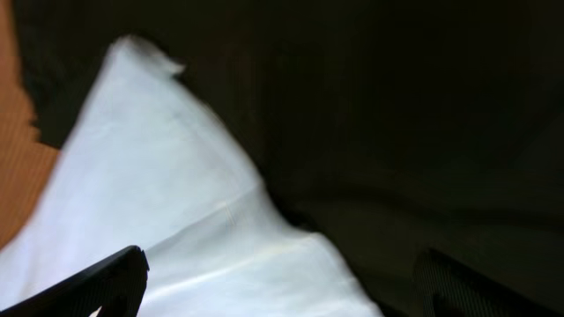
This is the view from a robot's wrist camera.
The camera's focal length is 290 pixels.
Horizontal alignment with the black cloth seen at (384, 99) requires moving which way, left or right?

right

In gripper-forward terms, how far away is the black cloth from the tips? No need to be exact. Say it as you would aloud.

eight centimetres

